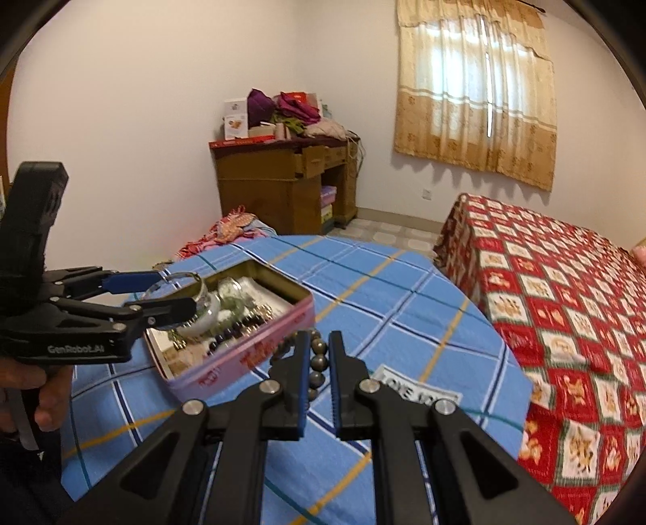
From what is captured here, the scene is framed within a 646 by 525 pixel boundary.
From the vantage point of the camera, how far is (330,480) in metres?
0.150

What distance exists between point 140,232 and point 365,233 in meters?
1.707

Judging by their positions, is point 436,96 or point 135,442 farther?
point 436,96

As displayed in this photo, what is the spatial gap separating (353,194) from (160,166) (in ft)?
5.402

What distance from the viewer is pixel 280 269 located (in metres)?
0.427

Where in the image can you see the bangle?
(171, 279)

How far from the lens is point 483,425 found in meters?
0.153

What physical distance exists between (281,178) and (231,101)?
1.938ft

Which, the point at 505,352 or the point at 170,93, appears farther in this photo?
the point at 170,93

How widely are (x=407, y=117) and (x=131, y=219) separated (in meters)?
2.095

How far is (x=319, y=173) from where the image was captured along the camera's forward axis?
1.349 metres

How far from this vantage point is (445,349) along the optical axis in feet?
0.828

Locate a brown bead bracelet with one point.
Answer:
(317, 364)

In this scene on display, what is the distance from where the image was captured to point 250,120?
1.246 meters

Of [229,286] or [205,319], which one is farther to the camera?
[229,286]

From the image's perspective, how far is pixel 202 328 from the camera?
0.905 feet

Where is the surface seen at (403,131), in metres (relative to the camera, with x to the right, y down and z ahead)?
(0.745, -1.214, 1.731)

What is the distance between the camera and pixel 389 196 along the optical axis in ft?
7.098

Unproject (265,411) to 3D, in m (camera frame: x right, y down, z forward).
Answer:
(-0.016, 0.043, 0.069)

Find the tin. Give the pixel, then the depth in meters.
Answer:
[242, 364], 0.241 meters
